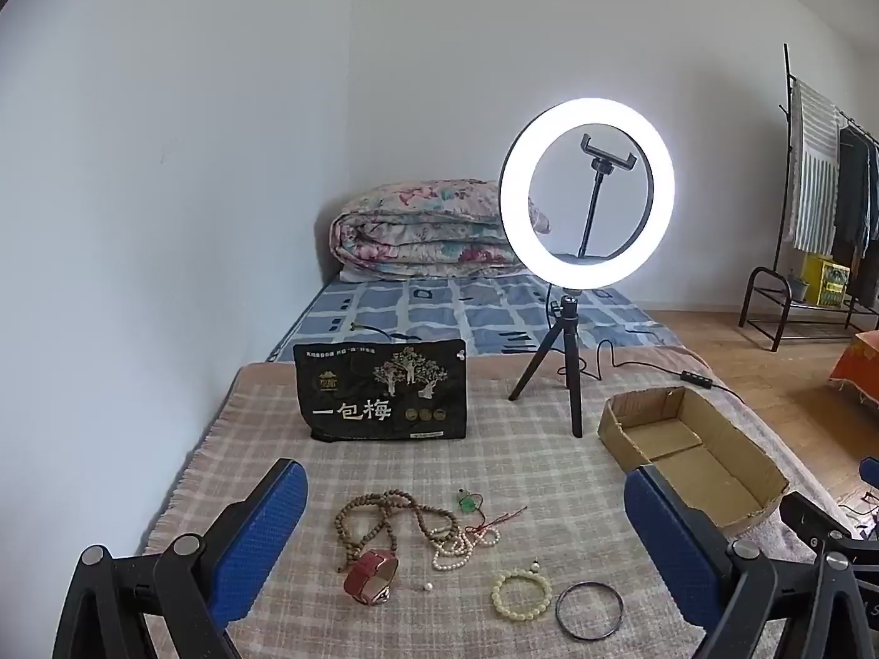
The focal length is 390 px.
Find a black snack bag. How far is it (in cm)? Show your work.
Pixel: (358, 391)
Edges: (297, 392), (466, 388)
Size in the image = sqrt((466 - 297)^2 + (392 - 388)^2) = 169 px
Physical size: about 23.5 cm
Distance from the camera = focal length * physical size / size in the image = 390 * 23.5 / 169 = 54.2 cm
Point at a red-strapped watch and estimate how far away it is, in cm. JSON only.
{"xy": [368, 571], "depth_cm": 29.6}
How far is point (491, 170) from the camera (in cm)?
159.4
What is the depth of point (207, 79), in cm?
42.4
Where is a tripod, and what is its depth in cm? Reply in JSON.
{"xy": [566, 320], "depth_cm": 54.0}
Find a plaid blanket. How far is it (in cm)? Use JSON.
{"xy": [396, 653], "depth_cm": 26.6}
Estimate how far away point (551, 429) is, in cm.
56.5
